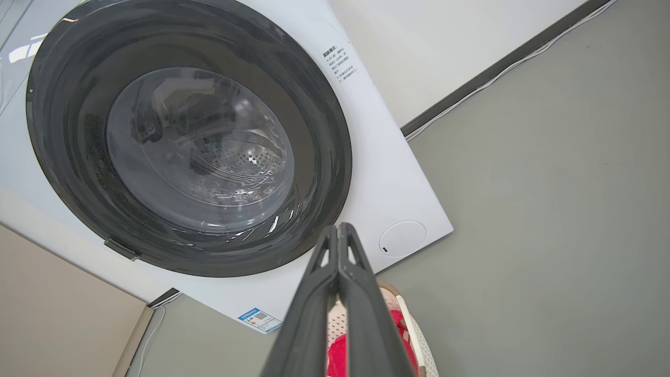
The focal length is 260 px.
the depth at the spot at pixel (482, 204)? ~0.606 m.
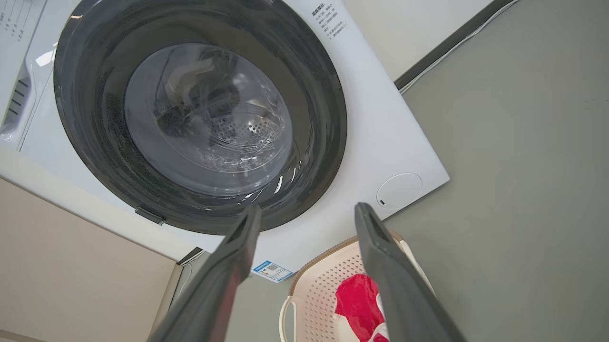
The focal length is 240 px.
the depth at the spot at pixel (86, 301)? ~1.089 m.
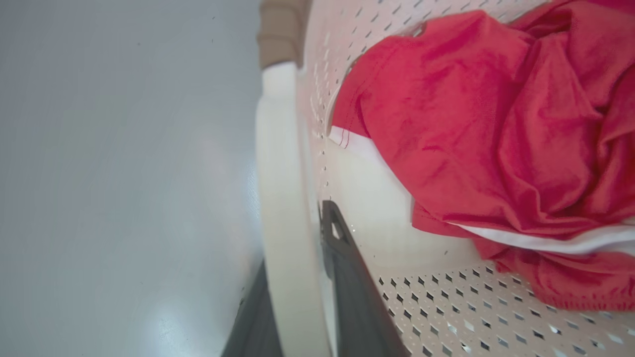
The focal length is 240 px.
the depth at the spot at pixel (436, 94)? ~0.161 m.
